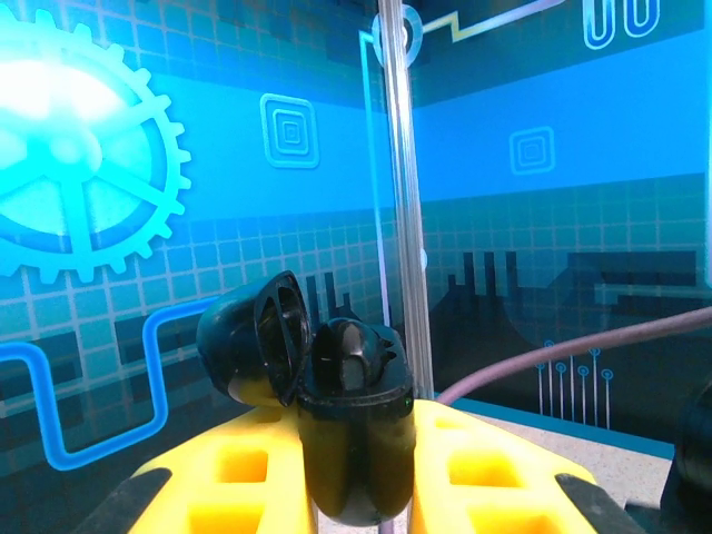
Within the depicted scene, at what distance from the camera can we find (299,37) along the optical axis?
72.4 cm

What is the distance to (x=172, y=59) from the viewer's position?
56.4 centimetres

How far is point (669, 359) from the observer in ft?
2.149

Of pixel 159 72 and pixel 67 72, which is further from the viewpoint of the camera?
pixel 159 72

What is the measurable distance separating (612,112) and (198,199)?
62.8cm

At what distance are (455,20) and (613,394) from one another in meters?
0.714

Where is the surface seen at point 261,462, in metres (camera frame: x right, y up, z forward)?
(-0.015, -0.031, 0.068)

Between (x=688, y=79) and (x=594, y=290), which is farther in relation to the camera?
(x=594, y=290)

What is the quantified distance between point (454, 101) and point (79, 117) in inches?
24.36

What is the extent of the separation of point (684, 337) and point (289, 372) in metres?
0.757

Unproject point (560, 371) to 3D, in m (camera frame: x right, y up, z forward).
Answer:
(0.363, -0.186, 0.766)

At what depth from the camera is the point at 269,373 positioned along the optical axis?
0.241ft

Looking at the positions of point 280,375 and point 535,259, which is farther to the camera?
point 535,259

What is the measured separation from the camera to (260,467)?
2.70 inches

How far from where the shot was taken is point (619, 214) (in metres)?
0.672

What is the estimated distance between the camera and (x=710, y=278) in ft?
1.995

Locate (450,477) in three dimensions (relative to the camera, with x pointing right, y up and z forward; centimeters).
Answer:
(1.4, -3.2, 6.6)

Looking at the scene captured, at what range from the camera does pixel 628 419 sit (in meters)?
0.703

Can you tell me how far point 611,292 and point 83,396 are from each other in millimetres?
757

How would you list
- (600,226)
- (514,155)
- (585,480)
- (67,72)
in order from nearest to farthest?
(585,480) → (67,72) → (600,226) → (514,155)

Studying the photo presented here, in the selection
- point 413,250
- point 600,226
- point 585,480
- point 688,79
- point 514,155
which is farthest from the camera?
point 413,250

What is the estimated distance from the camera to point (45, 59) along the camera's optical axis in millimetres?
461

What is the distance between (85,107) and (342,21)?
1.645 ft
